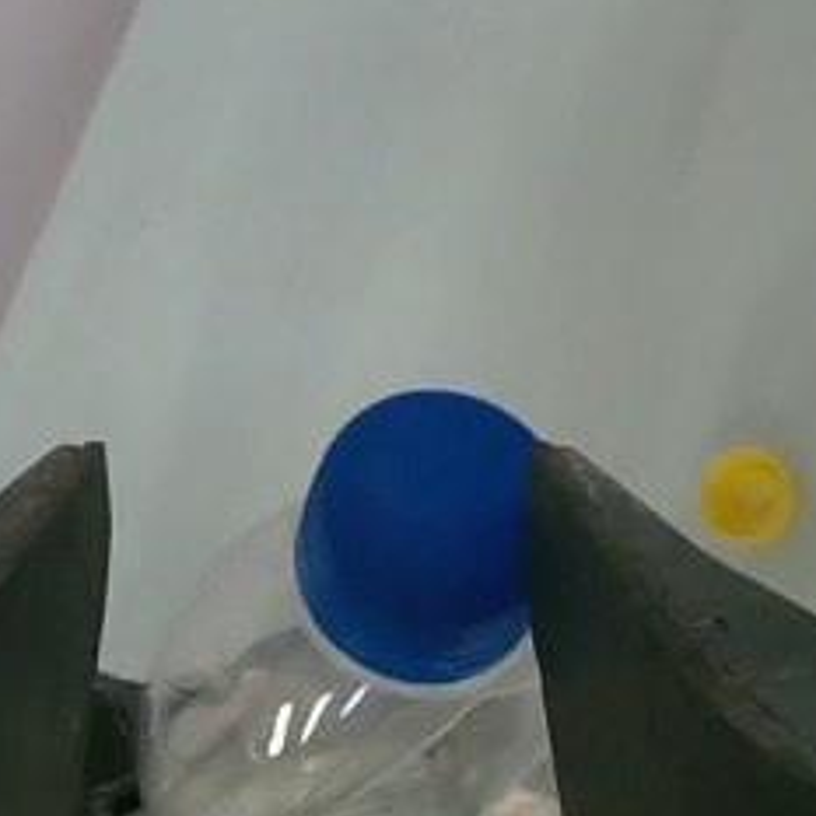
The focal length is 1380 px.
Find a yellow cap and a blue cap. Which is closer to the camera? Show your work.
Yellow cap: pixel (747, 492), depth ≈ 43.1 cm
Blue cap: pixel (415, 523), depth ≈ 14.4 cm
Compare the depths: 14.4 < 43.1
Closer to the camera: blue cap
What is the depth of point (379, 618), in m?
0.144
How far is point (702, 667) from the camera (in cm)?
8.6
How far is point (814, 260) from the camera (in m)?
0.454
